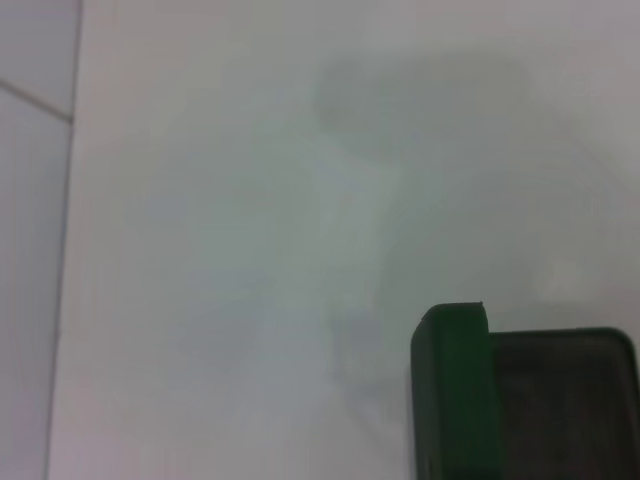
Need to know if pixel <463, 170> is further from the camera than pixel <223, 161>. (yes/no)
No
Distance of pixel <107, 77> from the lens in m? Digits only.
0.415
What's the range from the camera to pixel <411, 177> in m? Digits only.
0.318
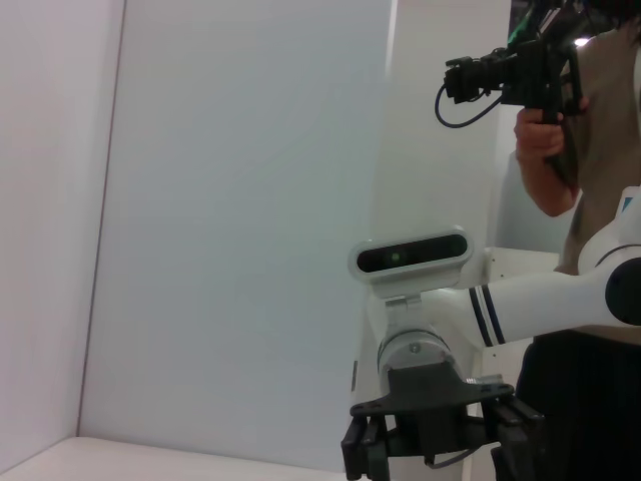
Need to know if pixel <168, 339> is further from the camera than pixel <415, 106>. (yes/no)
No
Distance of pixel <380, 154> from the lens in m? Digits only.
0.854
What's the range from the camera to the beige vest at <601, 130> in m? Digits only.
0.875
